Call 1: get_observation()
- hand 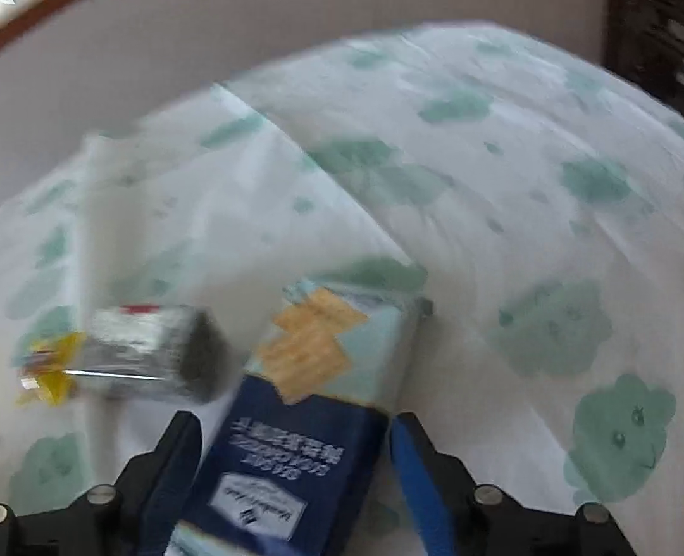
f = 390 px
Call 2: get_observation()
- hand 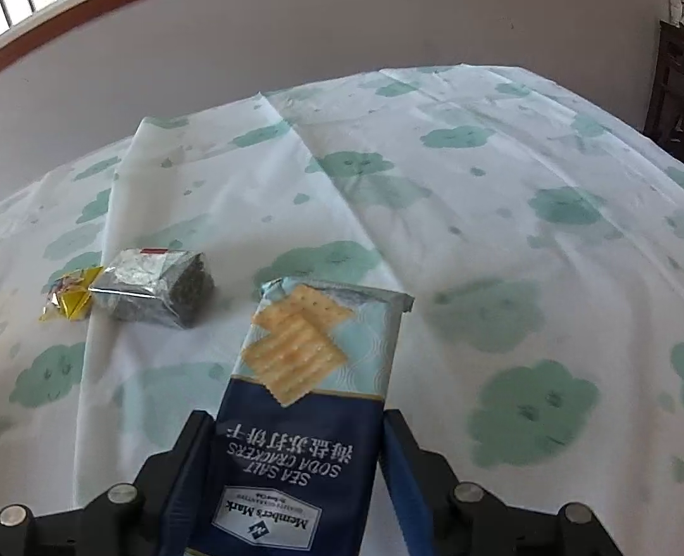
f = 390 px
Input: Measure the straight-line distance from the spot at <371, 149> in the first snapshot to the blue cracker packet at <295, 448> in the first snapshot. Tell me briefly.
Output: roughly 197 millimetres
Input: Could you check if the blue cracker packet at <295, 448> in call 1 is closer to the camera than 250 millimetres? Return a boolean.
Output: true
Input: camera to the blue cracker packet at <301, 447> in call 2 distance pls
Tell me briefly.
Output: Close to 103 millimetres.
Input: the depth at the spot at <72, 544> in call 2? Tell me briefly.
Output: 50 millimetres or so.
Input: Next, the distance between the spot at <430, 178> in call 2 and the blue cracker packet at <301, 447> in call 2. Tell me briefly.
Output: Somewhere around 221 millimetres.
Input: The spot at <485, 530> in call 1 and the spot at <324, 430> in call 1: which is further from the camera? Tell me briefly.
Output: Farther: the spot at <324, 430> in call 1
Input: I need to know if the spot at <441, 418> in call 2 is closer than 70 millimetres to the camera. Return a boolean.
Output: false
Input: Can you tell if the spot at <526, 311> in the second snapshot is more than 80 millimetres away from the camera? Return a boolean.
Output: true
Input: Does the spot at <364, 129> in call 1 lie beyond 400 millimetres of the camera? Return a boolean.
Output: false
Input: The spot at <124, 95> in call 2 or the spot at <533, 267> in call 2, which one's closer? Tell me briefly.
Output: The spot at <533, 267> in call 2 sits closer.
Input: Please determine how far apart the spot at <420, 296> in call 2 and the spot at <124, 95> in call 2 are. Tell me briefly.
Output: About 1109 millimetres.
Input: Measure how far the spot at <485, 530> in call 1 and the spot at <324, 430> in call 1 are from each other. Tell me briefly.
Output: Roughly 65 millimetres.
